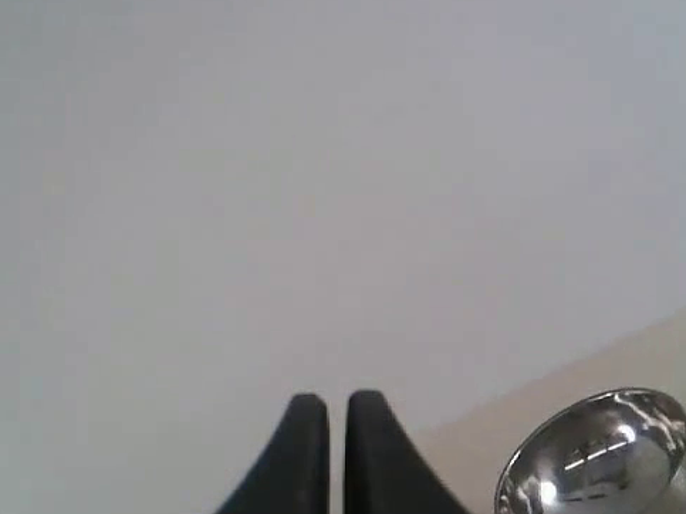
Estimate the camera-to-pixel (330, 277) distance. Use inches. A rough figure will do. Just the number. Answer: 29
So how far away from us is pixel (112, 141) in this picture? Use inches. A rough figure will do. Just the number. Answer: 28
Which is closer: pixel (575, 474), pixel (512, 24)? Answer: pixel (575, 474)
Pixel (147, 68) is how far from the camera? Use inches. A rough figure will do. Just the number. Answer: 26
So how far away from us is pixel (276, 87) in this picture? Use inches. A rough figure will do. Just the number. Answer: 26
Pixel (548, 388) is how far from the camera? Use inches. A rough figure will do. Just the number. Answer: 28
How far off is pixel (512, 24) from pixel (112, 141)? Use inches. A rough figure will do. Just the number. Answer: 16
